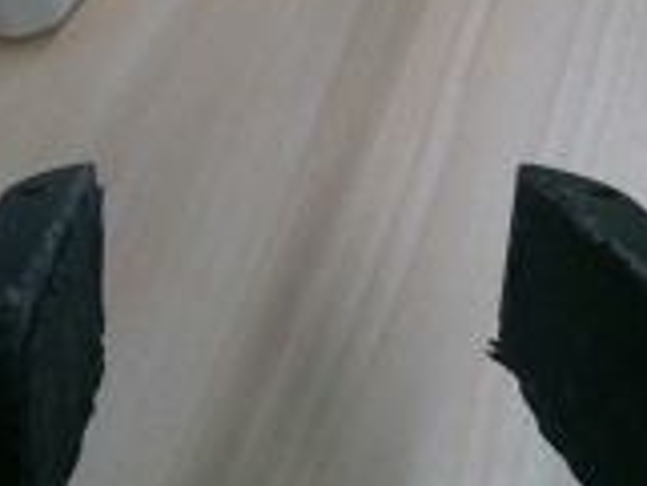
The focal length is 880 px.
Camera distance of the spot at pixel x=403, y=234? Answer in centimetres. Round it.
17 centimeters
Depth of the spot at pixel x=624, y=174 from the viewer? Answer in centimetres. Round it.
18 centimeters
So how far away from us is the spot at pixel x=22, y=62 in this picture? Answer in centimetres. Round it.
18 centimeters
What's the depth to the spot at pixel x=628, y=315? Answer in centimetres. Round it.
8 centimeters
Quick one: depth of the spot at pixel x=636, y=162? Answer in centimetres. Round it.
18 centimeters
